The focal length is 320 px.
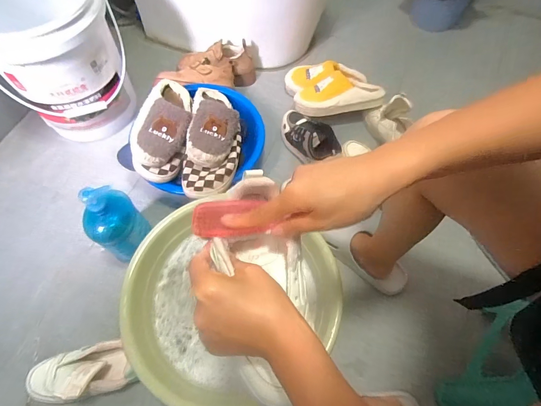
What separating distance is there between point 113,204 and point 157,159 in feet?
0.438

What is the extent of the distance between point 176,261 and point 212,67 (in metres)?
0.558

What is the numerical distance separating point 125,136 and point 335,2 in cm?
97.4

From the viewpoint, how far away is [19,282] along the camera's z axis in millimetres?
774

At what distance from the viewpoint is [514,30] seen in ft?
3.677

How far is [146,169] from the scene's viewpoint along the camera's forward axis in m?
0.745

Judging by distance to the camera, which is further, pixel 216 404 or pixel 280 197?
pixel 216 404

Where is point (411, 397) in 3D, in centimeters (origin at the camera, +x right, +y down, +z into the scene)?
(27.9, 38.5, 64.3)

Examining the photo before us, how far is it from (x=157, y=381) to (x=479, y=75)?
1268mm

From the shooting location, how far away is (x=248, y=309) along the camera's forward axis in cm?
27.4

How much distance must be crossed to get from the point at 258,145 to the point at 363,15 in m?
0.671

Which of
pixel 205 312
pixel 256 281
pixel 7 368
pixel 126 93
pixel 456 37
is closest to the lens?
pixel 205 312

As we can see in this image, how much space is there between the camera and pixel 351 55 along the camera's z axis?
110.5 centimetres

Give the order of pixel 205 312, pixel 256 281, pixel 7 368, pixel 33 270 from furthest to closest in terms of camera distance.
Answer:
pixel 33 270, pixel 7 368, pixel 256 281, pixel 205 312

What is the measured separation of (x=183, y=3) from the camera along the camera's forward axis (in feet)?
3.349

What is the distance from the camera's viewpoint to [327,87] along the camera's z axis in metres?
0.898

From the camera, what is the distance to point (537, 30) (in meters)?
1.112

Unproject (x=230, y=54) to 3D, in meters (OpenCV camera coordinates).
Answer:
(-0.121, -0.449, 0.984)

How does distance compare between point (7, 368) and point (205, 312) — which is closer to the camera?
point (205, 312)

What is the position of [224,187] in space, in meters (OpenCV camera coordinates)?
(-0.105, -0.035, 0.733)

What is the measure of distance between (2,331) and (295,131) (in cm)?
83.8

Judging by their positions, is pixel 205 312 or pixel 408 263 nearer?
pixel 205 312

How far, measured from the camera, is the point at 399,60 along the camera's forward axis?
1.112m
